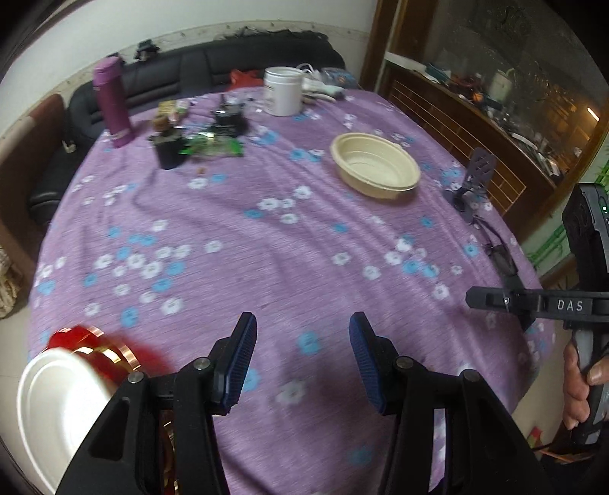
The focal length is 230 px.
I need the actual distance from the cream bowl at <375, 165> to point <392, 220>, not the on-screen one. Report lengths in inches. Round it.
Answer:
Roughly 5 inches
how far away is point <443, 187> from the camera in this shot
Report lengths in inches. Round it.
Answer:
Roughly 16 inches
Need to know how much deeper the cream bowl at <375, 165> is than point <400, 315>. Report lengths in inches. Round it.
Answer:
Roughly 6 inches
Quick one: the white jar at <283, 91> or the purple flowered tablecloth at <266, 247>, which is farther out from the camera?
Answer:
The white jar
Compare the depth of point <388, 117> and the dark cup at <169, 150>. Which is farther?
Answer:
Point <388, 117>
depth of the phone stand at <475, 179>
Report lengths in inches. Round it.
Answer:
Roughly 12 inches
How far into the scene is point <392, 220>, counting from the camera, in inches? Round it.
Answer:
Roughly 13 inches
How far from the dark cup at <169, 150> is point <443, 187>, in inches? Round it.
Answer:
Roughly 20 inches
